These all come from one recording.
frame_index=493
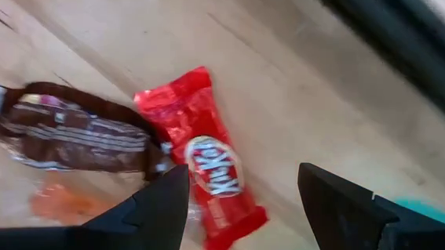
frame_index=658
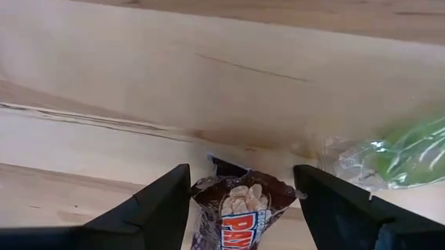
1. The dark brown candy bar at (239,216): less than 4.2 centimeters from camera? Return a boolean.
False
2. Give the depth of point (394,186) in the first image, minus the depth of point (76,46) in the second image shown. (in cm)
5
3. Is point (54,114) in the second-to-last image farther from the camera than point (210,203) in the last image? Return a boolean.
True
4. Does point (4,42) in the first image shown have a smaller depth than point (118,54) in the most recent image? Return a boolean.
False
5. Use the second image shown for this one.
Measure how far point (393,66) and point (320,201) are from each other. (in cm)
5
